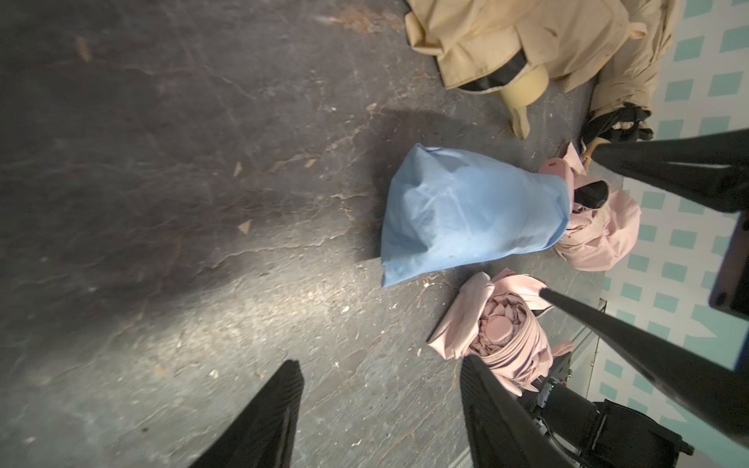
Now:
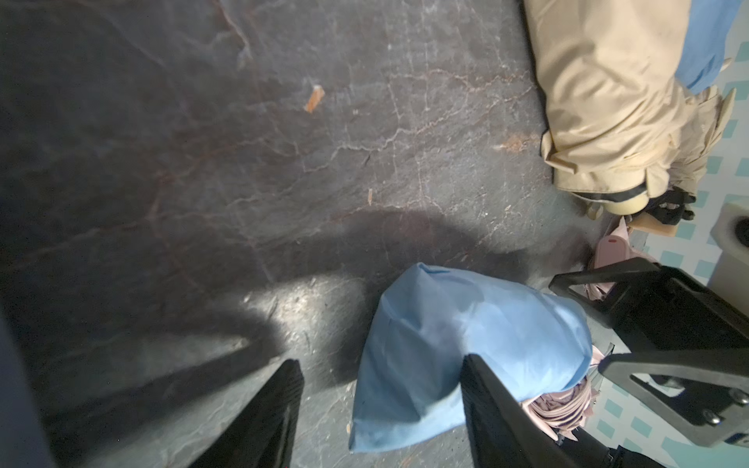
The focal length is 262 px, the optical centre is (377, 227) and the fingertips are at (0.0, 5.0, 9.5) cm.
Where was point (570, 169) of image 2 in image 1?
[438, 50]
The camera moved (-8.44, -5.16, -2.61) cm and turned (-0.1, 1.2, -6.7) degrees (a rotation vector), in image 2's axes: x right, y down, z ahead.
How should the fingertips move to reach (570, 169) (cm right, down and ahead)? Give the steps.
In image 1: (438, 50)
Lens distortion: small
With the camera's turn undone = (438, 50) rotated by (0.1, -1.2, 6.7) degrees = (452, 58)
Parallax in x = 452 − 570 = -118 px
Pixels from centre = 452 − 377 = 75 px
Depth = (focal length × move right − pixels from centre × move ahead) / parallax = (262 × (-8.44) − 75 × (-2.61)) / (-118) = (-2211.28 − (-195.75)) / (-118) = -2015.53 / (-118) = 17.1 cm
Right of the camera ≈ 12.6 cm
Down from the camera ≈ -3.5 cm
Offset = (right, down, depth) − fingertips = (12.6, -3.5, 17.1) − (0.0, 5.0, 9.5) = (12.6, -8.5, 7.6) cm
Would closing now pinch that exact spot? no
